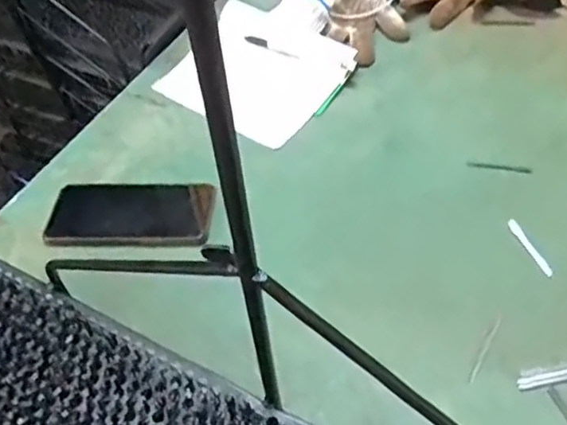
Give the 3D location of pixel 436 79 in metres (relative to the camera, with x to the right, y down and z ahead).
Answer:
(0.186, -0.161, 0.734)

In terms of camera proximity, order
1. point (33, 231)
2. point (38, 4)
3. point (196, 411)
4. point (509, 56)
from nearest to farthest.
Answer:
point (196, 411)
point (33, 231)
point (509, 56)
point (38, 4)

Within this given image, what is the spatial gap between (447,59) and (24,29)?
0.946 metres

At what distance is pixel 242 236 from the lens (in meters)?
0.289

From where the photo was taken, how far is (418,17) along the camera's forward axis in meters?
0.837

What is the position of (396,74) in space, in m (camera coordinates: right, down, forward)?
(0.142, -0.172, 0.756)

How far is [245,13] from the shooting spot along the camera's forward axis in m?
0.818

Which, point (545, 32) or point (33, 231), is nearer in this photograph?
point (33, 231)

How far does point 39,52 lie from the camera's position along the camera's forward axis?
1.354 metres

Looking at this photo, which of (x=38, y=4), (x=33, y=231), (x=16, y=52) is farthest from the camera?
(x=16, y=52)

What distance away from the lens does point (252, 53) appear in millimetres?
786

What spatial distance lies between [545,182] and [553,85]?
0.158 m

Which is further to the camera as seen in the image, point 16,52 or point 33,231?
point 16,52

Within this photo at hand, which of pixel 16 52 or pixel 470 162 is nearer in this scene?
pixel 470 162

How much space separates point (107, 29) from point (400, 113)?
706mm

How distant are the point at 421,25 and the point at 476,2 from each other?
8.9 cm

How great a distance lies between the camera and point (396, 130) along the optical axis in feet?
2.294

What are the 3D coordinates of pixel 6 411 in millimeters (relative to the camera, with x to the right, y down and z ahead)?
(-188, 136, 429)

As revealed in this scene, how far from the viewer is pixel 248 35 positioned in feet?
2.625

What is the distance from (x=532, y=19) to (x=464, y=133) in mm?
243

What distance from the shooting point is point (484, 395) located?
1.550 ft

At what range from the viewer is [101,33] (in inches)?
46.84

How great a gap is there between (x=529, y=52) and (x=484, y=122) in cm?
14.4
